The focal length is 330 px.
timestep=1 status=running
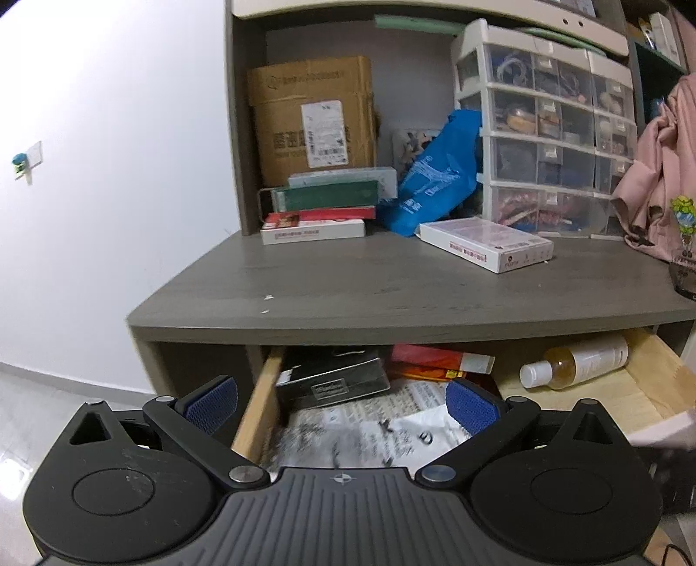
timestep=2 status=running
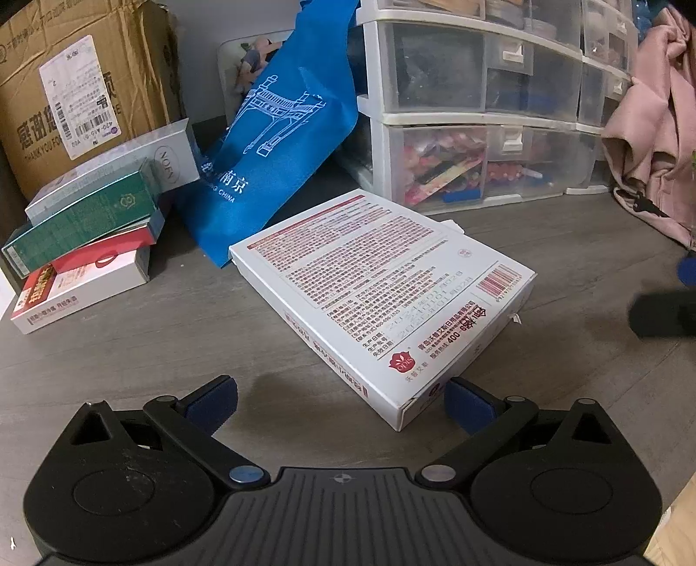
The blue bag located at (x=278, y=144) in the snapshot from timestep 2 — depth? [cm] about 27 cm
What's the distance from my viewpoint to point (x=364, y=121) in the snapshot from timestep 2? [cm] about 27 cm
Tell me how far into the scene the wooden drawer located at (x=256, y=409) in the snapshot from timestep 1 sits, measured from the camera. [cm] about 23 cm
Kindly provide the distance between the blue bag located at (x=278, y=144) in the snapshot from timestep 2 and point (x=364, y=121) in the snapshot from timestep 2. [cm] about 8 cm
